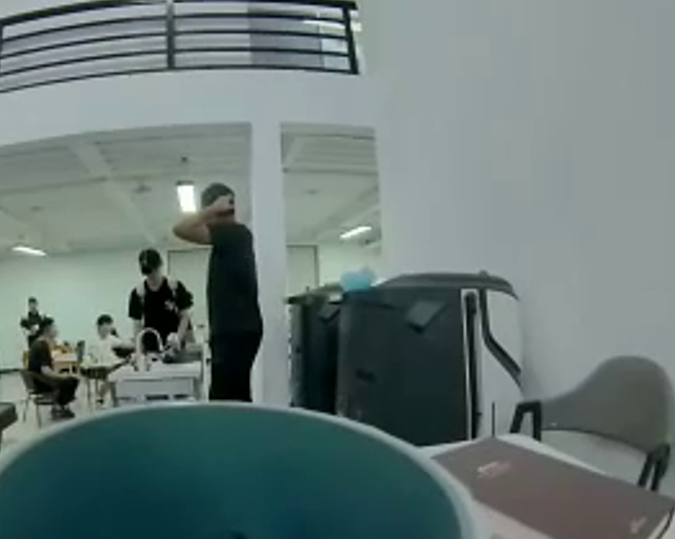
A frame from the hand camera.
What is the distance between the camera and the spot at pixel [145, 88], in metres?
~2.633 m
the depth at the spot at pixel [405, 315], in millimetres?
~1362 mm
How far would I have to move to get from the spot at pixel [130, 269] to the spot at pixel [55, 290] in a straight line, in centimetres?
~123.0 cm
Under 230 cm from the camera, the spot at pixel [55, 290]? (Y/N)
N
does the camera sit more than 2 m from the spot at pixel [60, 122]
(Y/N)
Y
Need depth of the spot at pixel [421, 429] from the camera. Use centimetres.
~134.1 cm
